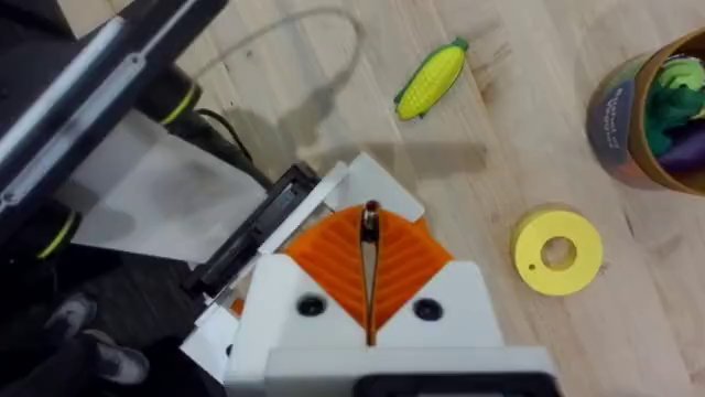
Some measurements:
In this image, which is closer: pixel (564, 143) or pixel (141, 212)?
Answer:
Pixel (141, 212).
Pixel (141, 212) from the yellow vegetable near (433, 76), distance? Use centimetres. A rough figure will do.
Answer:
29 cm.
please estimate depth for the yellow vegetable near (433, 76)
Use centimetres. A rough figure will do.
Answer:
38 cm.
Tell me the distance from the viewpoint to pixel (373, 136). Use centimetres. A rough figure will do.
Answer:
42 cm.
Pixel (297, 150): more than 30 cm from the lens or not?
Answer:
Yes.
